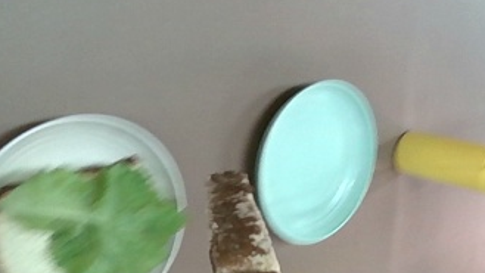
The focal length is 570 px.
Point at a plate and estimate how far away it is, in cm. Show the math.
Position in the image: (314, 170)
Edge pixels: (316, 83), (316, 242)
Size in the image = 242 - 83 = 159 px
True size ≈ 20.2 cm
Depth = focal length · true size / size in the image = 570 · 20.2 / 159 = 72.4 cm
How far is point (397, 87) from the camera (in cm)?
81.5
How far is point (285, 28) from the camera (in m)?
0.64
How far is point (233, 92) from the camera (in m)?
0.61
